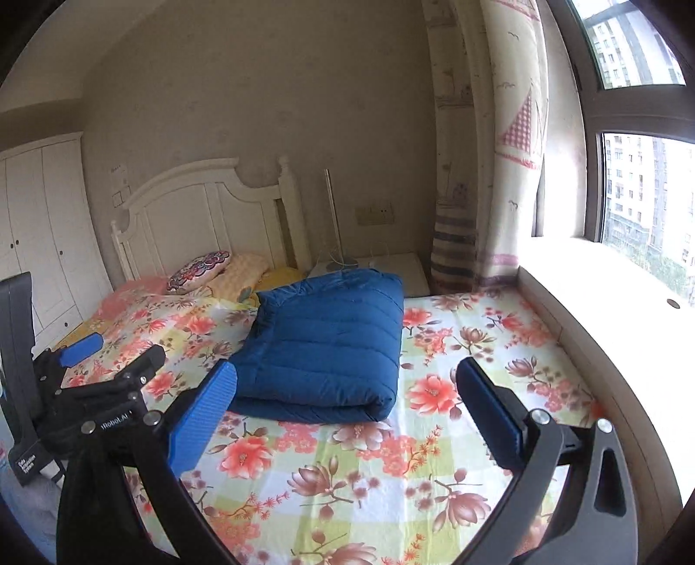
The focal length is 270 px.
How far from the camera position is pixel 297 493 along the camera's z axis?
255 millimetres

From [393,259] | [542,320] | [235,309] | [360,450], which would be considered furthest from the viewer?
[393,259]

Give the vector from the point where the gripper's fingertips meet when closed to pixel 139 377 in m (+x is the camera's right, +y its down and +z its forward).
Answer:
(-0.151, 0.029, 0.015)

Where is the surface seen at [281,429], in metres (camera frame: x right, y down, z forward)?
(-0.097, 0.211, 0.352)

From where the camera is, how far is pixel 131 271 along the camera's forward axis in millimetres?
1554

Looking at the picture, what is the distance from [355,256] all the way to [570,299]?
1034 millimetres

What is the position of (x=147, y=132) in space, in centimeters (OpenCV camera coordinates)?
(-126.6, -97.5, 114.6)

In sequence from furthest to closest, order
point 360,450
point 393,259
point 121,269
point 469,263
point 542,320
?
1. point 121,269
2. point 393,259
3. point 469,263
4. point 542,320
5. point 360,450

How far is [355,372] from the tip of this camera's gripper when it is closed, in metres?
0.208

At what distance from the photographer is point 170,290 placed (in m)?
1.076

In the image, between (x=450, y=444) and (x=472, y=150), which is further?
(x=472, y=150)

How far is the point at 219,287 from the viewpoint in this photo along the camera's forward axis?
3.499ft

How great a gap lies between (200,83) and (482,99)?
143.3 cm

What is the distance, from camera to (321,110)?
3.412 ft

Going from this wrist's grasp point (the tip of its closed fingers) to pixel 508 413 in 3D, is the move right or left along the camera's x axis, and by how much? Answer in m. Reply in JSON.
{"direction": "right", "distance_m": 0.053}

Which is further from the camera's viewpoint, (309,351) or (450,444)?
(309,351)

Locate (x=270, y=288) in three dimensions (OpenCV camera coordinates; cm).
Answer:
(-33.7, 0.9, 115.7)

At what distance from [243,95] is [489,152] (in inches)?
47.43

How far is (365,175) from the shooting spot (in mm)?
1155

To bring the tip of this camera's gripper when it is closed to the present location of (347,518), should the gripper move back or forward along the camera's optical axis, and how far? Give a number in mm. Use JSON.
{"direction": "forward", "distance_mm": 90}

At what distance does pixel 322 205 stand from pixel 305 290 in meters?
0.812

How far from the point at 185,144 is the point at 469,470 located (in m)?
1.738

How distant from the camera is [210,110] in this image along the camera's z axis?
107.6 centimetres

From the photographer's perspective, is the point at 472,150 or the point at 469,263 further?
the point at 469,263

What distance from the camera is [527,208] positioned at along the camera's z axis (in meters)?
0.465

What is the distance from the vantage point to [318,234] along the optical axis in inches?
51.43

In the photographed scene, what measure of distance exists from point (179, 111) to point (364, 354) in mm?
1648
